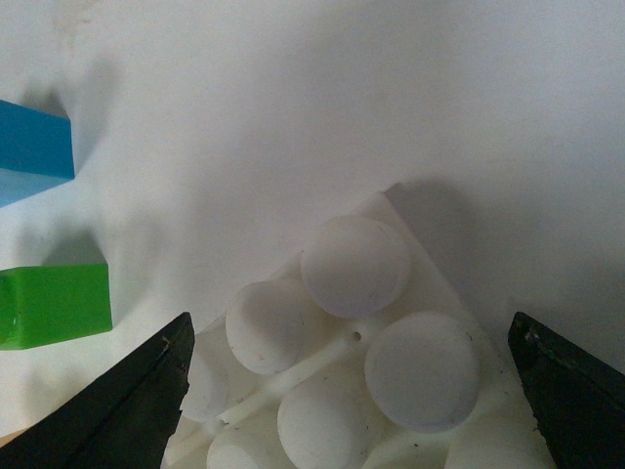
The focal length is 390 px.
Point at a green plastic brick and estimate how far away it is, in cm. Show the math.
Location: (60, 303)
Edges: (52, 267), (56, 341)
Apparent size = sqrt((56 - 52)**2 + (341 - 267)**2) = 74 px
True size ~ 3.4 cm
Depth = focal length * true size / apparent size = 390 * 3.4 / 74 = 17.9 cm
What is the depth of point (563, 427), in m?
0.081
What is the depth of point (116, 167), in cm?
18.5
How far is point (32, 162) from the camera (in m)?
0.196
